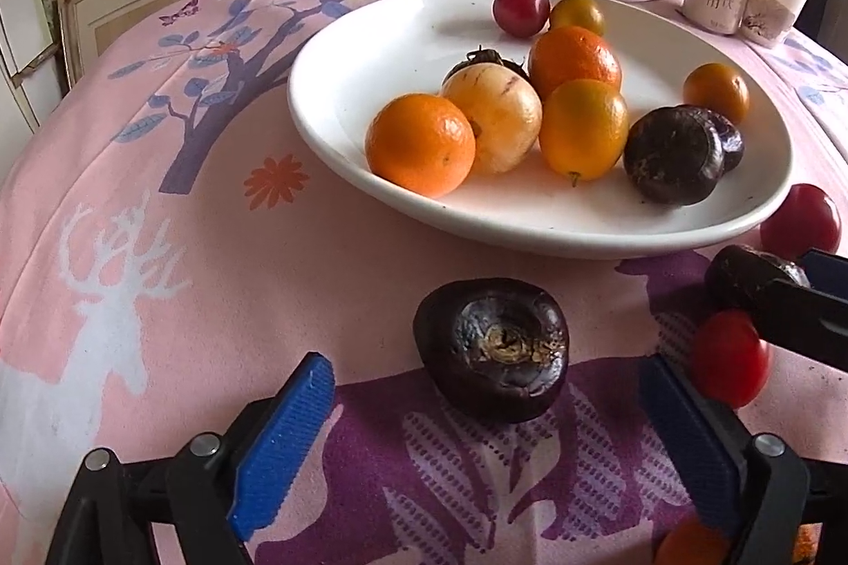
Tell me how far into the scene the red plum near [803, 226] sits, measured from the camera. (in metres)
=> 0.141 metres
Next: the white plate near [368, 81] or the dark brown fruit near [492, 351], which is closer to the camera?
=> The dark brown fruit
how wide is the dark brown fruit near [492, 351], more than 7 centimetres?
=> No
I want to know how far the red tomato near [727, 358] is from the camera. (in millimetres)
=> 113 millimetres
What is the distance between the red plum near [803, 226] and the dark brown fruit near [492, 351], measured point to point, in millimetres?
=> 138 millimetres
